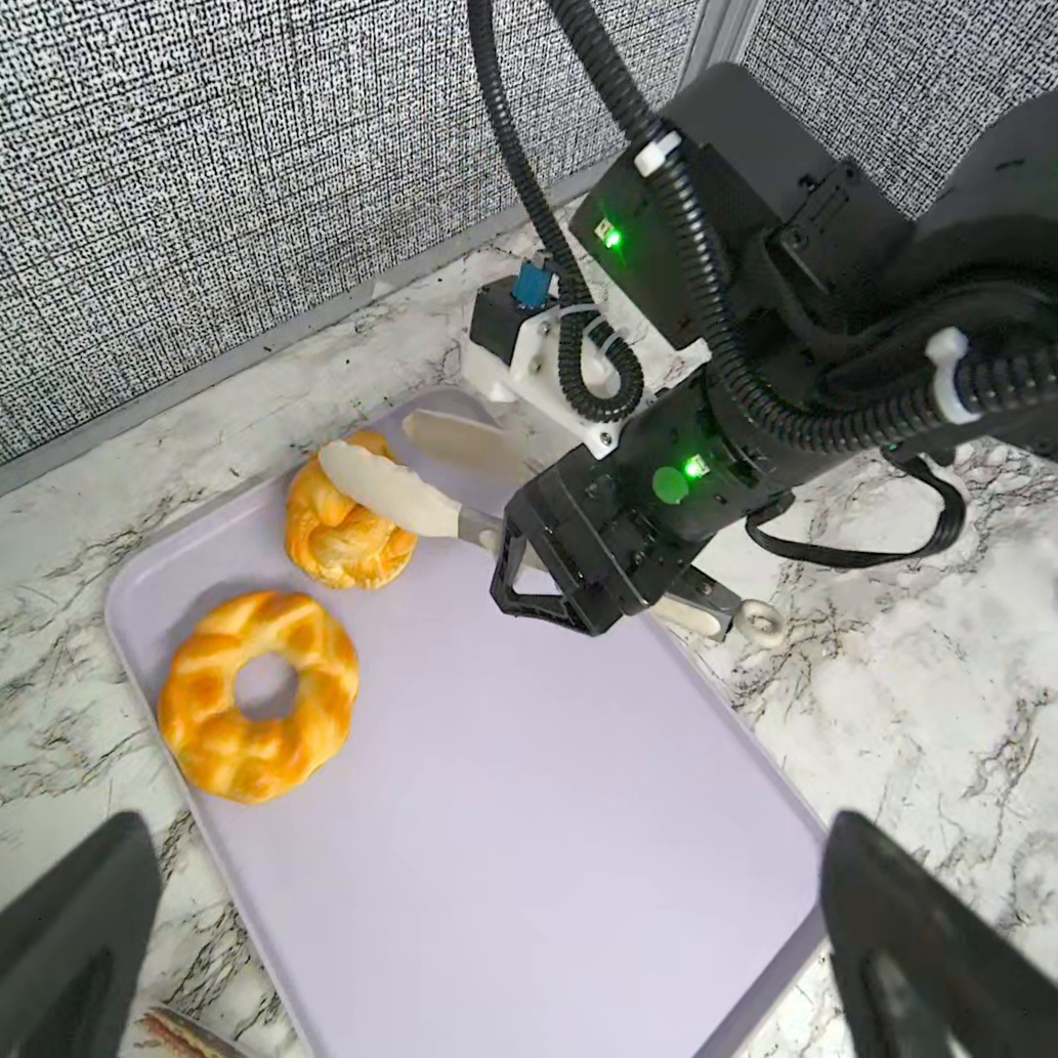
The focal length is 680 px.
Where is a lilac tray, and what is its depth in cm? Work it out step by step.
Position in the image: (531, 881)
Edge pixels: (232, 894), (695, 672)
Span in the image = √((695 - 232)² + (894 - 672)²) = 513 px
Real span ≈ 27.8 cm
Depth = focal length × real span / span in the image = 680 × 27.8 / 513 = 36.8 cm
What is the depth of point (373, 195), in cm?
51.9
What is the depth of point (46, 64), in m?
0.333
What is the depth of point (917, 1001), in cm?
6.9
